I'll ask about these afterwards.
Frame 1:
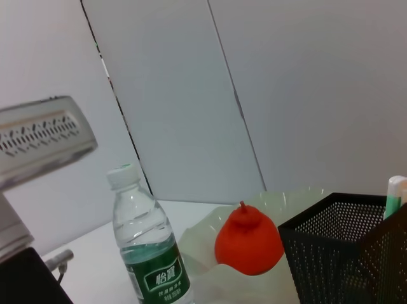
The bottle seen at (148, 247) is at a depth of 39.7 cm.
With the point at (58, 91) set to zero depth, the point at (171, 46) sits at -14.2 cm.
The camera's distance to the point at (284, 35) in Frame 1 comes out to 53.4 cm.
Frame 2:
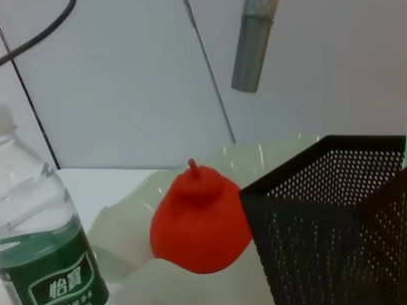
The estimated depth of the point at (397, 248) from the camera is 25.5 cm.
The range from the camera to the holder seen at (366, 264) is 24.7 cm.
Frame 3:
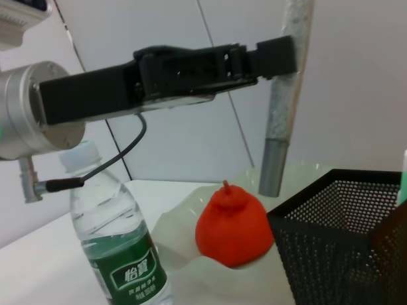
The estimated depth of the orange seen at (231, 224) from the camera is 41.2 cm.
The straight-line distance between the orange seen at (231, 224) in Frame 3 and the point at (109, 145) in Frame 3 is 56.1 cm.
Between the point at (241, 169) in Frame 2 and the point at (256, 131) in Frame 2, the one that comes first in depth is the point at (241, 169) in Frame 2.
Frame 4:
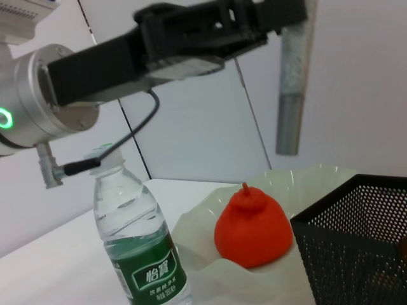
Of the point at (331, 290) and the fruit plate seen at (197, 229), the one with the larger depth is the fruit plate seen at (197, 229).
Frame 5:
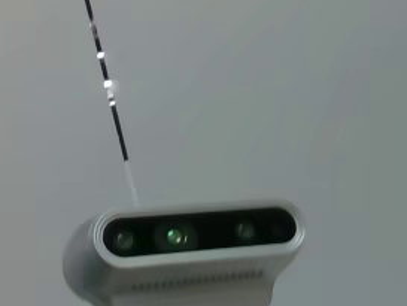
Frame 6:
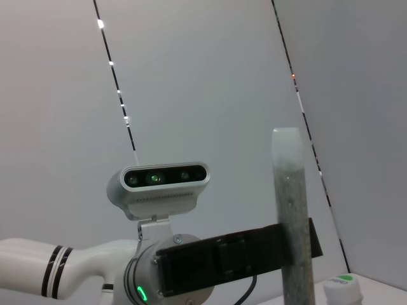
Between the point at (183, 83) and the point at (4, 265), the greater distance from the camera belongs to the point at (183, 83).
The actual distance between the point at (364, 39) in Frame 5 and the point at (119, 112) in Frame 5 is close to 24.9 cm.
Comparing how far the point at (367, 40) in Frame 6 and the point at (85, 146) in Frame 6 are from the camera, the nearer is the point at (367, 40) in Frame 6.
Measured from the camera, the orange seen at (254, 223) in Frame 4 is 40.3 cm away.
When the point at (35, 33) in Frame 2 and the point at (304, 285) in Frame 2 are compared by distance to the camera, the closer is the point at (304, 285) in Frame 2.
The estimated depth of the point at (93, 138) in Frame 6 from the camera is 80.9 cm.
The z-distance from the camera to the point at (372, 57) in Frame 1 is 45.8 cm.
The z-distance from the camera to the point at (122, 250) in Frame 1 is 40.5 cm.
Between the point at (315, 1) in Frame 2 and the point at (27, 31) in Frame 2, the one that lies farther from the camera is the point at (27, 31) in Frame 2.
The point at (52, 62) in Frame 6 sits 80.7 cm from the camera.
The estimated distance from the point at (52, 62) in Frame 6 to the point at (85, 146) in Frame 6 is 18.8 cm.
